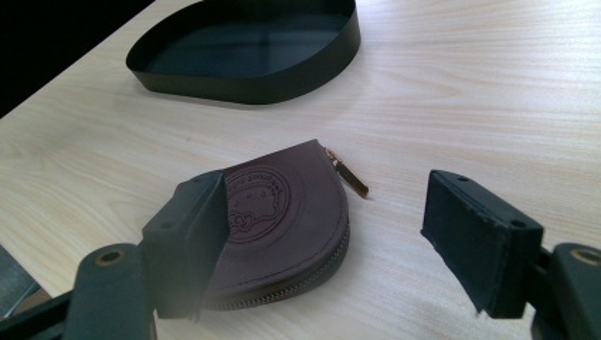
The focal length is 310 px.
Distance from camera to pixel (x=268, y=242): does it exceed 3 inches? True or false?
true

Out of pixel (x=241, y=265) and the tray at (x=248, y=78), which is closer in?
Looking at pixel (x=241, y=265) and the tray at (x=248, y=78), what sits nearer the lens is pixel (x=241, y=265).

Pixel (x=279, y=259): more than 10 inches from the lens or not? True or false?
false

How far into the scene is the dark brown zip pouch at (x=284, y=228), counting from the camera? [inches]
Relative to the camera, the dark brown zip pouch at (x=284, y=228) sits at a depth of 6.2 inches.

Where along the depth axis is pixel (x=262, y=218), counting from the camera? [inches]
From the lens, pixel (x=262, y=218) is about 6.5 inches away.

